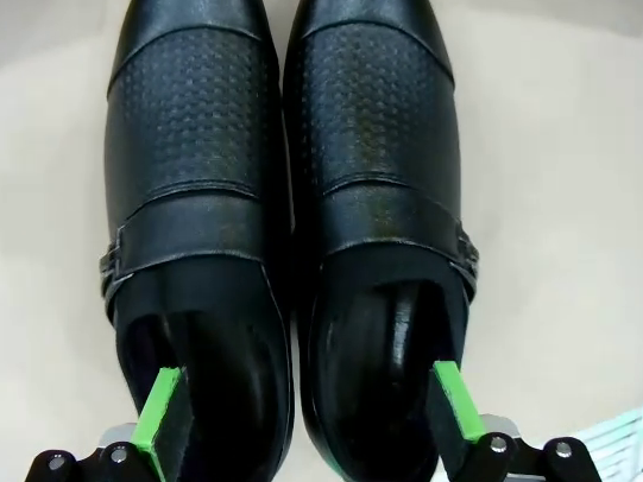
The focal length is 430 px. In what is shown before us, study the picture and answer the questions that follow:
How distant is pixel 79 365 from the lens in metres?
0.23

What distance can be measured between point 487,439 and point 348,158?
10.7 cm

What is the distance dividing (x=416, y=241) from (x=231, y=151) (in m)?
0.07

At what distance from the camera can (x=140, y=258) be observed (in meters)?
0.14

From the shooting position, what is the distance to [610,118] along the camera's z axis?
9.48 inches

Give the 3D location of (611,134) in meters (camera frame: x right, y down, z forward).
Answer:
(0.199, -0.074, 0.243)

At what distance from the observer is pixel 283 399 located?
0.15 m

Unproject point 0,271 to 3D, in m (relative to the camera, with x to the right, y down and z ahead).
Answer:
(-0.195, 0.017, 0.211)

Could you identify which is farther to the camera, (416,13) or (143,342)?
(416,13)

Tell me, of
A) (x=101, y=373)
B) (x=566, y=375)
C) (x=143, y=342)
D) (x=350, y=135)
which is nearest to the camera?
(x=143, y=342)

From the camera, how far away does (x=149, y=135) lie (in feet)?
0.50

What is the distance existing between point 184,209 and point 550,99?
224 mm

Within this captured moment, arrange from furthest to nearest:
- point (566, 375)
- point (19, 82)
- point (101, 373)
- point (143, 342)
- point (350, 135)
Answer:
point (566, 375)
point (101, 373)
point (19, 82)
point (350, 135)
point (143, 342)

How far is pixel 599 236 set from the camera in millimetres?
258

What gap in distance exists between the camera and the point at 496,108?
0.23 meters

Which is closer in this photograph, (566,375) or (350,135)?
(350,135)

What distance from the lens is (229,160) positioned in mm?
148

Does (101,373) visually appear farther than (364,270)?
Yes

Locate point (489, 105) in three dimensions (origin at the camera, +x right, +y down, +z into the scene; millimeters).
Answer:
(97, -79, 229)

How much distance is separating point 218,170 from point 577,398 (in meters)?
0.32

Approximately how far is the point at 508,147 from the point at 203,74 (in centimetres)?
17.6

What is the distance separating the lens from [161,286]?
0.13m

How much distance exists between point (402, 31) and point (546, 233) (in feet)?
0.52
